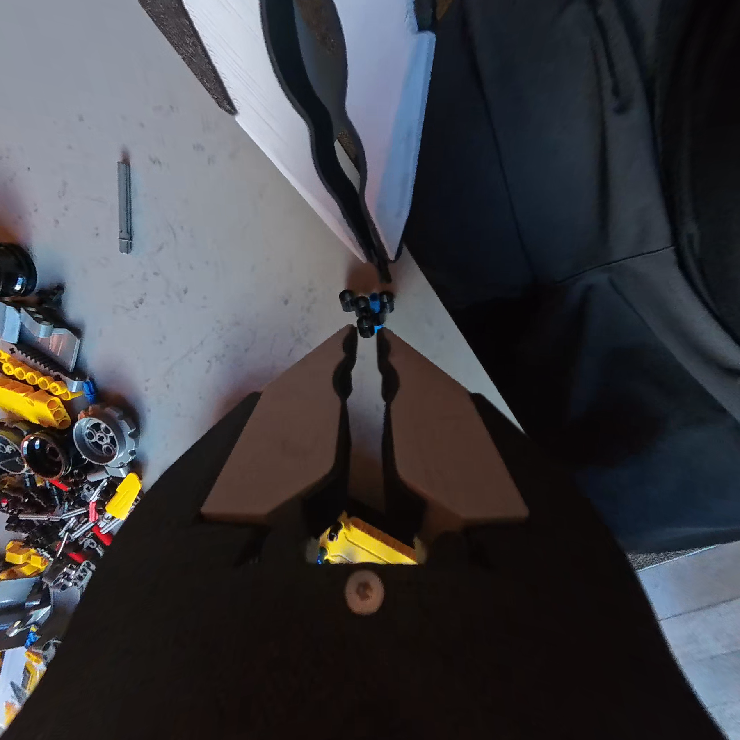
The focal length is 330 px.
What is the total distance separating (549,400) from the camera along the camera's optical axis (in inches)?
11.23

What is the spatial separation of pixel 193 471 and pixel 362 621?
0.154 ft

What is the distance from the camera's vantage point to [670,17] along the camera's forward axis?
174 millimetres

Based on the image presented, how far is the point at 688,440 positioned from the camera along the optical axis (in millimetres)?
233

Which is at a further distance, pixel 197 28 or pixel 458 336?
pixel 458 336

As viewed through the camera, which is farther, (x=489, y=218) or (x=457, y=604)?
(x=489, y=218)

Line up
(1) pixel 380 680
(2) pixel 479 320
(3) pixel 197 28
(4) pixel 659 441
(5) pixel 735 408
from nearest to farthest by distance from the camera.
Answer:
(1) pixel 380 680, (3) pixel 197 28, (5) pixel 735 408, (4) pixel 659 441, (2) pixel 479 320

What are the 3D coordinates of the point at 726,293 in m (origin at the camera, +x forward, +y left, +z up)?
(0.187, -0.202, 0.044)

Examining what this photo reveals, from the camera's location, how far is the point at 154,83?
14.9 centimetres

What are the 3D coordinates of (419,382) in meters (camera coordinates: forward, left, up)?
(0.099, -0.015, -0.003)

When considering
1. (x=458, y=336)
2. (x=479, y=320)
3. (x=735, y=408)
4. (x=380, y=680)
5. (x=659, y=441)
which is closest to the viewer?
(x=380, y=680)

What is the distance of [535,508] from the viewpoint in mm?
66

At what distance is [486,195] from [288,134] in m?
0.185

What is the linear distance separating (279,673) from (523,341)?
311mm

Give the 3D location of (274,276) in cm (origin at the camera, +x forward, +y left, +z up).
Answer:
(16.4, 4.8, 4.8)

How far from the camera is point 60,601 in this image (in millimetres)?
255

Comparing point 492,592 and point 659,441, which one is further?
point 659,441

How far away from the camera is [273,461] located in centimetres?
7.5

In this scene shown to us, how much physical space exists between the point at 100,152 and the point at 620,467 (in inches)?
15.17

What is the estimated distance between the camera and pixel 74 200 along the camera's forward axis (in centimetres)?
17.1

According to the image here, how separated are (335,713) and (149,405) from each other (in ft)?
0.668

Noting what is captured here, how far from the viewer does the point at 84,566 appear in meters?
0.233

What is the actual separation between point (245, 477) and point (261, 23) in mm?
115
